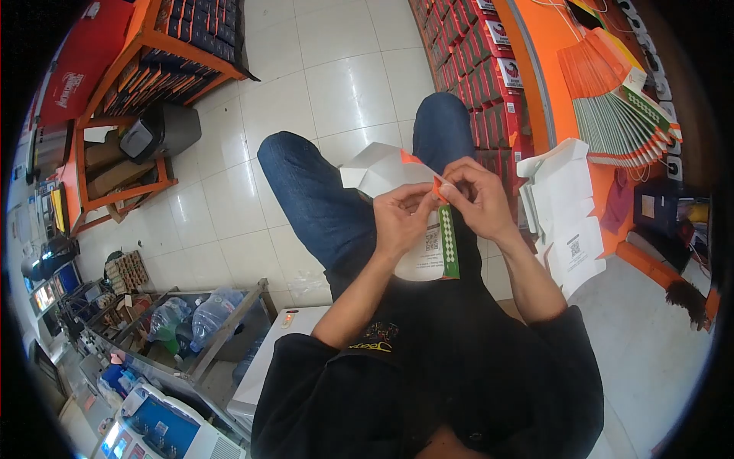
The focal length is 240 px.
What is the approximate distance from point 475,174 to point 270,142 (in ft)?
1.394

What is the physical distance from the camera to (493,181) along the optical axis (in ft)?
0.862

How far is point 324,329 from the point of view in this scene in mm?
357

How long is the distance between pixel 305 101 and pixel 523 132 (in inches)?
39.43

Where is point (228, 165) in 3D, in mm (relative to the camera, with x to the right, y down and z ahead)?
(-797, -407, 1140)

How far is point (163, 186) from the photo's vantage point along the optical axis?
1.062 m

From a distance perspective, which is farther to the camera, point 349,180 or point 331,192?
point 331,192

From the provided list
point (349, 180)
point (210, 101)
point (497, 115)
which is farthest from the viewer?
point (210, 101)

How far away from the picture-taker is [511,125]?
42.4 centimetres

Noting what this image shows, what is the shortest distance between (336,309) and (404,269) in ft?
0.422

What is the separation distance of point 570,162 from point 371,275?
1.376ft

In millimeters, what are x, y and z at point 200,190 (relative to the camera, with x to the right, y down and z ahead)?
(-1057, -286, 1197)

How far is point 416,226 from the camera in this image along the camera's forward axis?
0.315 meters

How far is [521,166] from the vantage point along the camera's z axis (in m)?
0.321

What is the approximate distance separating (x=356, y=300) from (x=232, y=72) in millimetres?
1263

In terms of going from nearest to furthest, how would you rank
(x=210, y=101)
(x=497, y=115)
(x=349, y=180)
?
1. (x=349, y=180)
2. (x=497, y=115)
3. (x=210, y=101)

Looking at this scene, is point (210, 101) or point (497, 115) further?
point (210, 101)

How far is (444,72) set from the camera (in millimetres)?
703

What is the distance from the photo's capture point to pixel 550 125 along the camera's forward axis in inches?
11.56

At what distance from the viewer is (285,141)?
1.572 feet

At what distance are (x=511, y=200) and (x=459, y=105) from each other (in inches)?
10.25

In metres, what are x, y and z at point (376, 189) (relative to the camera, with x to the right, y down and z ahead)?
(0.017, -0.083, 0.411)
